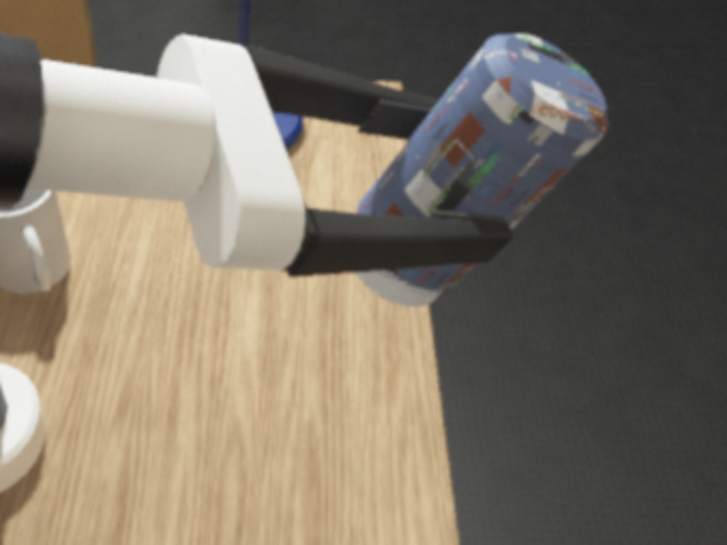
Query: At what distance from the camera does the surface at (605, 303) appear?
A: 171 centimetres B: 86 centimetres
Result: A
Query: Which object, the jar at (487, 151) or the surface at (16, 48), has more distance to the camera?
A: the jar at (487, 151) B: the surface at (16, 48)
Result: A
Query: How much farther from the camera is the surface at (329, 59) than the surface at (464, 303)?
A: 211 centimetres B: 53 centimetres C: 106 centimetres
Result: B
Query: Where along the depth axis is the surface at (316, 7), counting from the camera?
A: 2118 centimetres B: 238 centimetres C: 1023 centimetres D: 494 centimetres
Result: B
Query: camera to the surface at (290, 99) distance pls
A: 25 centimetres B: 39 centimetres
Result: B
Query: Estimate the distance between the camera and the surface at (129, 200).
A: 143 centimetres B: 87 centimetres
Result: B
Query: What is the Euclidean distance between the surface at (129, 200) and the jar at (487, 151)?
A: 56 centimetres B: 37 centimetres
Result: A
